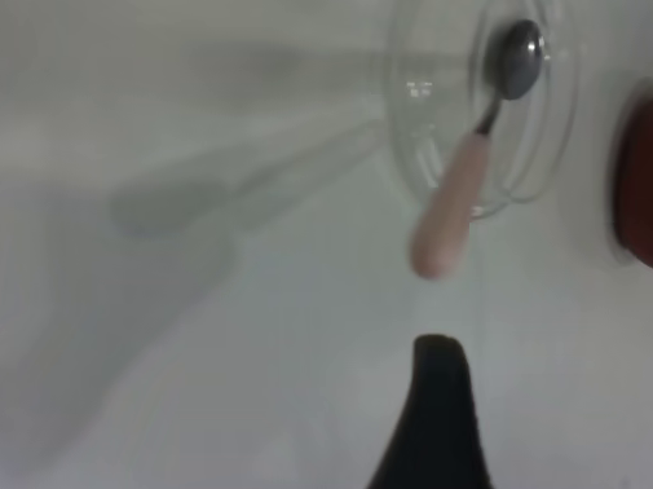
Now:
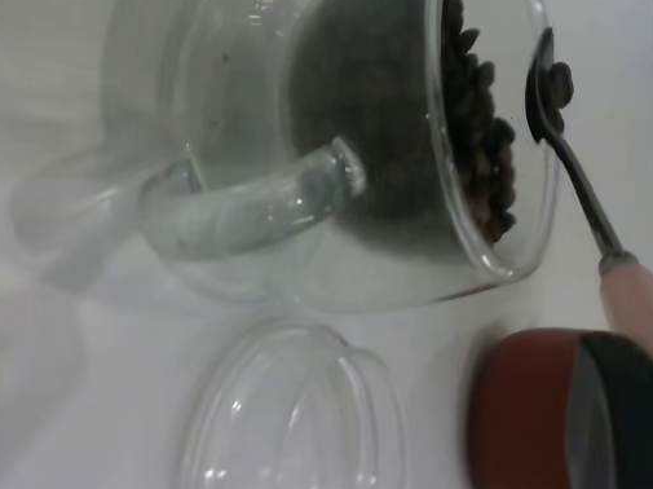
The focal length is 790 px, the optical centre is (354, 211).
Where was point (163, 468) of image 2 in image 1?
[388, 23]
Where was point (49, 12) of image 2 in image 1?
out of view
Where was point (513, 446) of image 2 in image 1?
out of view
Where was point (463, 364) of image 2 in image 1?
[624, 104]
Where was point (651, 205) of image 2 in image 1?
out of view
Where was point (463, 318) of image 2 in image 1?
[632, 63]
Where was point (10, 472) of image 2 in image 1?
out of view
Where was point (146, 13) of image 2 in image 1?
out of view
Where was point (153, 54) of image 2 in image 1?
out of view
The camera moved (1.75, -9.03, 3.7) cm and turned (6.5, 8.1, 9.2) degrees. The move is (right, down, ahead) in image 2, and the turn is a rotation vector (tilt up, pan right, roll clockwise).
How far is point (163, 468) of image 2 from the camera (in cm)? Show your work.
In image 1: (388, 23)
Lens distortion: small
Corrected for the turn = (388, 23) rotated by (-6.5, -8.1, -9.2) degrees = (254, 120)
Disparity in y = 120 - 468 = -348 px
Pixels from centre = 120 - 211 = -91 px
Depth = (focal length · move down - pixels from centre · move ahead) / disparity = (790 · (-9.03) - (-91) · 3.7) / (-348) = (-7133.7 - (-336.7)) / (-348) = -6797 / (-348) = 19.5 cm
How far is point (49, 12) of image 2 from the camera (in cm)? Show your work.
In image 1: out of view, so can't triangulate
Estimated depth ≈ 17.7 cm
